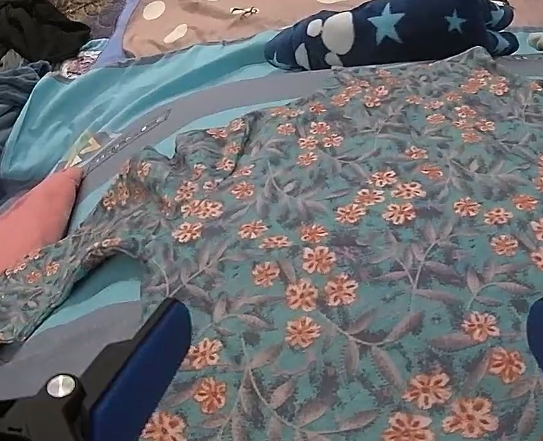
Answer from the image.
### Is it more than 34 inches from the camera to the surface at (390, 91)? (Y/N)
N

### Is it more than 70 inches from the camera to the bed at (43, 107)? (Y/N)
N

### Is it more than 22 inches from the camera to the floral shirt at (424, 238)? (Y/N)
N

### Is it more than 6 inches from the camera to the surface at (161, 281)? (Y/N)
Y

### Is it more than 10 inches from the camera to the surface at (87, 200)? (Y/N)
Y

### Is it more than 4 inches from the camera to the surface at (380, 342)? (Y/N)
Y

